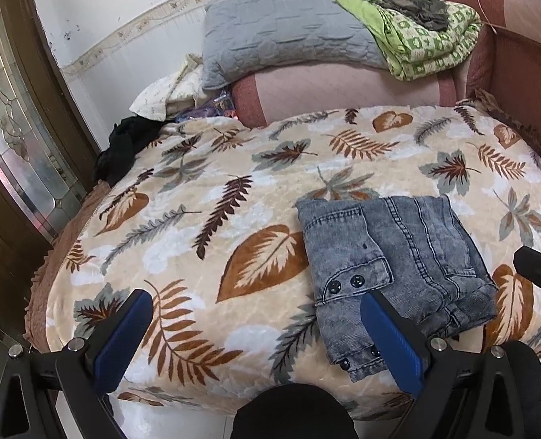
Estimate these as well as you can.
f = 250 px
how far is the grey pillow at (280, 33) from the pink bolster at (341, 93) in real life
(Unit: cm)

27.0cm

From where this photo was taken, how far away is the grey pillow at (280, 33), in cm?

59.9cm

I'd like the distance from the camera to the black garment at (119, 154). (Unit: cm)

70.2cm

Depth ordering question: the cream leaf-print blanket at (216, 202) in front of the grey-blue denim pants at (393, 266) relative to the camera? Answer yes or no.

no

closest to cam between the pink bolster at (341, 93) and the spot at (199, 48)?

the pink bolster at (341, 93)

